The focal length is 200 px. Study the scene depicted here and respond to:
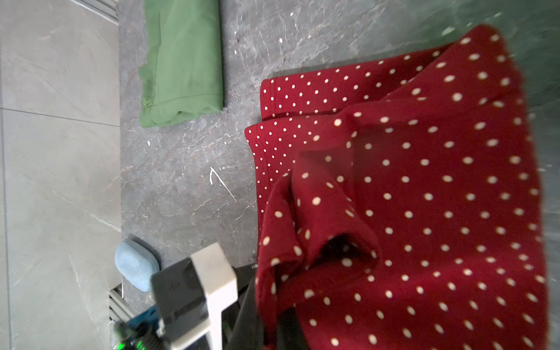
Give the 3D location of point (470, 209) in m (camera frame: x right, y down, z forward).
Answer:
(0.121, 0.020, 0.118)

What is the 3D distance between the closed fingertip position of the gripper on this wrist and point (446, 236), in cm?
11.3

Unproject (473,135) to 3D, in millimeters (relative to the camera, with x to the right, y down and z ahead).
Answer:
(129, -23, 124)

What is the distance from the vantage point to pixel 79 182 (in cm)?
48.5

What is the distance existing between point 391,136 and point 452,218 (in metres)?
0.063

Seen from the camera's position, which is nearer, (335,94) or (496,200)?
(496,200)

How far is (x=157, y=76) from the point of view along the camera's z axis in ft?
1.013

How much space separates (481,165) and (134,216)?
1.828 ft

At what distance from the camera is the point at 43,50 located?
1.417ft

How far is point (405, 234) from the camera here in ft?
0.434

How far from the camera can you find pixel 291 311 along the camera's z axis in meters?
0.072

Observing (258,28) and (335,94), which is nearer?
(335,94)

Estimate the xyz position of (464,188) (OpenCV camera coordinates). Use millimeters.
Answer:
(121, 8, 122)

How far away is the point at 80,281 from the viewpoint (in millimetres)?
494

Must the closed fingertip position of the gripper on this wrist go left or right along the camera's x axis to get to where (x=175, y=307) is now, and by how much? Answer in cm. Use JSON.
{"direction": "left", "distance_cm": 5.2}

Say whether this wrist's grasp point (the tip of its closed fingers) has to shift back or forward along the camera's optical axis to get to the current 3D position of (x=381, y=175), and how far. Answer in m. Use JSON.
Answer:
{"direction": "forward", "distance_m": 0.058}

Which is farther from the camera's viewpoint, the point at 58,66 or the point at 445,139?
the point at 58,66

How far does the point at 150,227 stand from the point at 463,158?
0.479m

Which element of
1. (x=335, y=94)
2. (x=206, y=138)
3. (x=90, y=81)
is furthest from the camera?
(x=90, y=81)

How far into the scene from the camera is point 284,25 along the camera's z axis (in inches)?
8.79

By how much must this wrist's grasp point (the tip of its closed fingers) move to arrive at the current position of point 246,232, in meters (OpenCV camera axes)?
(-0.032, 0.022, 0.169)

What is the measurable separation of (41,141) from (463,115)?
0.702 meters

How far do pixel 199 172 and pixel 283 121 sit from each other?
17.3cm

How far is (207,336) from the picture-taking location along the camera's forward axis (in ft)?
0.435

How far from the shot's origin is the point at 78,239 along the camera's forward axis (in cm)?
48.9

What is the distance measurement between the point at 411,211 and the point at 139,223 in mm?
497

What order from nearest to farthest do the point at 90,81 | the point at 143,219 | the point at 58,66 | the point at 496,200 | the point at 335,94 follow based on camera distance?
the point at 496,200 → the point at 335,94 → the point at 143,219 → the point at 58,66 → the point at 90,81
